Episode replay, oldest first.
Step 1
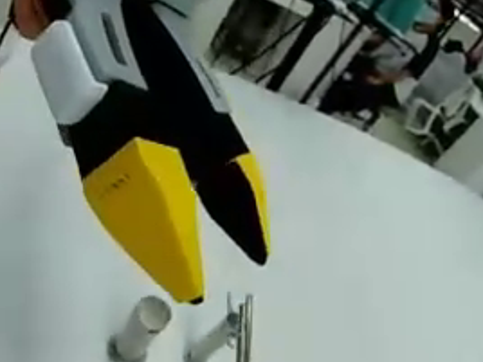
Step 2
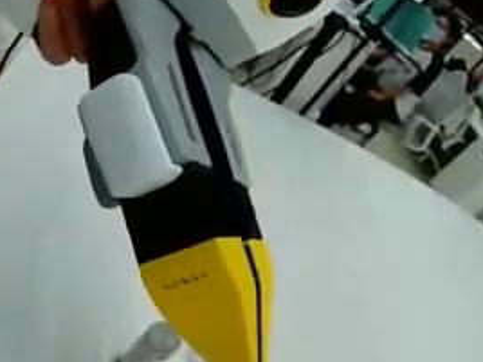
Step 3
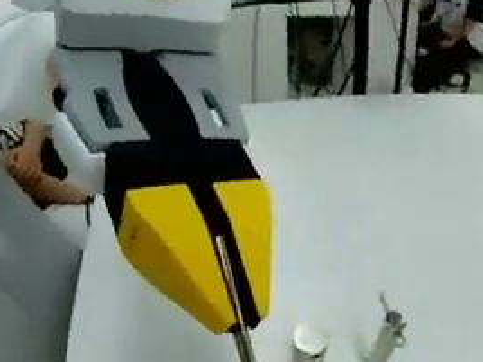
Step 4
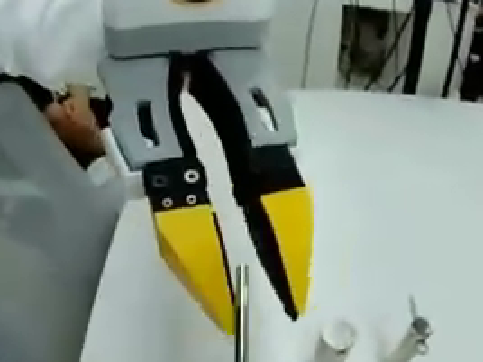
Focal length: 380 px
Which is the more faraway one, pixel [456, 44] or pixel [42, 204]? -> pixel [456, 44]
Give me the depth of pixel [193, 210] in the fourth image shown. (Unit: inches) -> 5.2
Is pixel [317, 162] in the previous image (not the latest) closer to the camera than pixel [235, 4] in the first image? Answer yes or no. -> Yes.
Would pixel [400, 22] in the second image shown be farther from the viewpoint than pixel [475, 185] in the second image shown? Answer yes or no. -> No.
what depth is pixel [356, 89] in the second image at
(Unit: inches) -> 88.1
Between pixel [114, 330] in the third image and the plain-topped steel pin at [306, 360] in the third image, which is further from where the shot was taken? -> pixel [114, 330] in the third image
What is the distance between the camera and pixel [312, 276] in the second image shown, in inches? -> 15.0
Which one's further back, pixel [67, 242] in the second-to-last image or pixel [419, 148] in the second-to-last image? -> pixel [419, 148] in the second-to-last image
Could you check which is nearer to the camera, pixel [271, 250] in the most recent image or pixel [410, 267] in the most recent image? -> pixel [271, 250] in the most recent image
